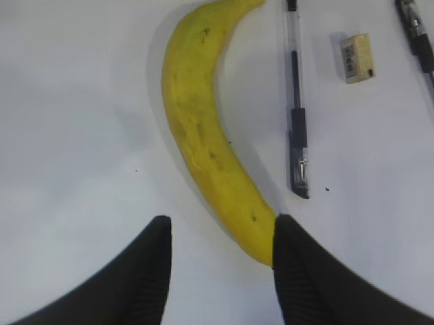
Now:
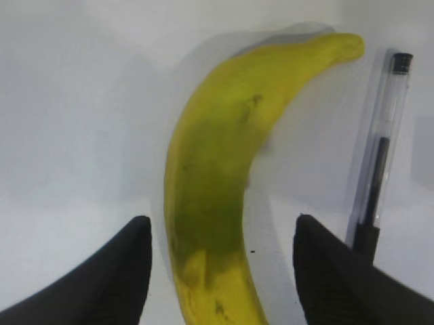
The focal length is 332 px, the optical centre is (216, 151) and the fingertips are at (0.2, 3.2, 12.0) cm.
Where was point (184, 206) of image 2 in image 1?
[178, 99]
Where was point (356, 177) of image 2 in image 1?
[282, 80]
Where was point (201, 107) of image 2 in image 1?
[176, 41]
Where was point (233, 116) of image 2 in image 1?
[195, 41]
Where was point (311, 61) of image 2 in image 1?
[234, 6]
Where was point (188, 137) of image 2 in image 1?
[172, 59]
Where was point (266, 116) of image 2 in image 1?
[215, 42]
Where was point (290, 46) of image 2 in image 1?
[220, 1]
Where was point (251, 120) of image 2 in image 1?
[206, 43]
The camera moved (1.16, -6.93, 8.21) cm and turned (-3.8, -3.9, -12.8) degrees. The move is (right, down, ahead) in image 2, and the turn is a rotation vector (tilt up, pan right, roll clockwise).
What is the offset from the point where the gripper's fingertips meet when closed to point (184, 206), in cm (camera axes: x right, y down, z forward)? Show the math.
Match in image 1: (178, 99)
Lens distortion: small
Corrected for the turn = (178, 99) rotated by (3.8, 3.9, 12.8) degrees = (215, 72)
Shift in y = 72 - 206 = -134 px
Pixels from centre = 72 - 151 = -79 px
Depth = (focal length × move down - pixels from centre × move ahead) / shift = (332 × (-6.93) - (-79) × 8.21) / (-134) = (-2300.76 - (-648.59)) / (-134) = -1652.17 / (-134) = 12.3 cm
Right of the camera = (x - centre x) × depth / focal length = (184 - 216) × 12.3 / 332 = -1.2 cm
Down from the camera = (y - centre y) × depth / focal length = (206 - 151) × 12.3 / 332 = 2.0 cm
From the fingertips = (right, down, depth) - fingertips = (-1.2, 2.0, 12.3) - (0.2, 3.2, 12.0) = (-1.4, -1.2, 0.3) cm
Between the fingers? maybe
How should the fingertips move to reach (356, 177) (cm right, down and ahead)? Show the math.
Match in image 1: (282, 80)
Lens distortion: small
Corrected for the turn = (282, 80) rotated by (3.8, 3.9, 12.8) degrees = (324, 75)
Shift in y = 75 - 177 = -102 px
Pixels from centre = 75 - 151 = -76 px
Depth = (focal length × move down - pixels from centre × move ahead) / shift = (332 × (-6.93) - (-76) × 8.21) / (-102) = (-2300.76 - (-623.96)) / (-102) = -1676.8 / (-102) = 16.4 cm
Right of the camera = (x - centre x) × depth / focal length = (356 - 216) × 16.4 / 332 = 6.9 cm
Down from the camera = (y - centre y) × depth / focal length = (177 - 151) × 16.4 / 332 = 1.3 cm
From the fingertips = (right, down, depth) - fingertips = (6.9, 1.3, 16.4) - (0.2, 3.2, 12.0) = (6.7, -1.9, 4.4) cm
Between the fingers? no
